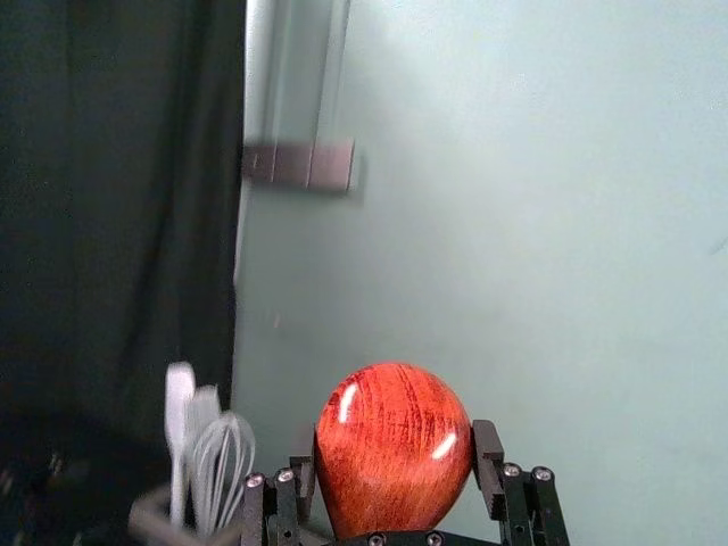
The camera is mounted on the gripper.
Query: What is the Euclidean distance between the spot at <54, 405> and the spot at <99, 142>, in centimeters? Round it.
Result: Somewhere around 48 centimeters.
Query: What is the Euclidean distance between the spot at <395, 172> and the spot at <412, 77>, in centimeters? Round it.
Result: Somewhere around 17 centimeters.
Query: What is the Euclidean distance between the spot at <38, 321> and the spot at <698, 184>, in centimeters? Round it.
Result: Somewhere around 107 centimeters.
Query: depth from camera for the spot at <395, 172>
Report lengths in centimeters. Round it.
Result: It's 84 centimeters away.
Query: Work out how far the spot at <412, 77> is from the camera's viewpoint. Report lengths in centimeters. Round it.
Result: I'd say 81 centimeters.
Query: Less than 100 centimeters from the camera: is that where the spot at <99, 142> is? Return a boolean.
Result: True
